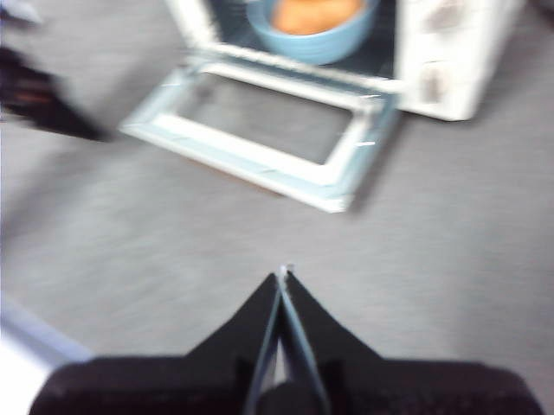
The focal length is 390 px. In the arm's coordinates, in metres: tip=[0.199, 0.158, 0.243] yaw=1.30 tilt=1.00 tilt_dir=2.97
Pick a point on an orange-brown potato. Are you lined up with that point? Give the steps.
Orange-brown potato: pixel (317, 13)
Going straight down, the gripper lands at: (326, 400)
Error right in the image: about 0.020 m (as if seen from straight overhead; perspective puts the point's pixel left of the landing spot)
Error up in the image: about 0.305 m
Image right, in the arm's axes = (cos(yaw), sin(yaw)) = (cos(1.30), sin(1.30)) = (0.267, 0.964)
Image up, in the arm's axes = (-sin(yaw), cos(yaw)) = (-0.964, 0.267)
Move = error right * image right + error up * image up = 0.020 * (0.267, 0.964) + 0.305 * (-0.964, 0.267) = (-0.289, 0.101) m
New position = tip + move = (0.199, 0.158) + (-0.289, 0.101) = (-0.090, 0.259) m
Length of the move = sqrt((-0.289)^2 + 0.101^2) = 0.306 m
Lined up (within 0.02 m)? 0.306 >= 0.02, so no
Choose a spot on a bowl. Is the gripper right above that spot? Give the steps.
Bowl: pixel (317, 42)
Going straight down, the gripper lands at: (326, 400)
Error right in the image: about 0.017 m (as if seen from straight overhead; perspective puts the point's pixel left of the landing spot)
Error up in the image: about 0.281 m
Image right, in the arm's axes = (cos(yaw), sin(yaw)) = (cos(1.30), sin(1.30)) = (0.267, 0.964)
Image up, in the arm's axes = (-sin(yaw), cos(yaw)) = (-0.964, 0.267)
Move = error right * image right + error up * image up = 0.017 * (0.267, 0.964) + 0.281 * (-0.964, 0.267) = (-0.266, 0.091) m
New position = tip + move = (0.199, 0.158) + (-0.266, 0.091) = (-0.067, 0.249) m
Length of the move = sqrt((-0.266)^2 + 0.091^2) = 0.281 m
Lined up (within 0.02 m)? 0.281 >= 0.02, so no
